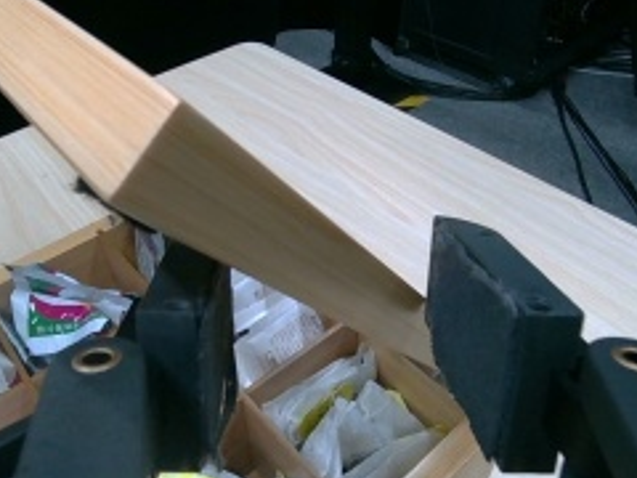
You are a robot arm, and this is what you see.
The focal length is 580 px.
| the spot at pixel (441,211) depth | 17.7 in |
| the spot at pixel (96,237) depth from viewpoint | 12.6 in |
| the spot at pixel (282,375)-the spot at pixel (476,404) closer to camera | The spot at pixel (476,404) |
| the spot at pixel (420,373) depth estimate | 10.3 in |
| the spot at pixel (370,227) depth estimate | 17.2 in |
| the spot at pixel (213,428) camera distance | 3.1 in |
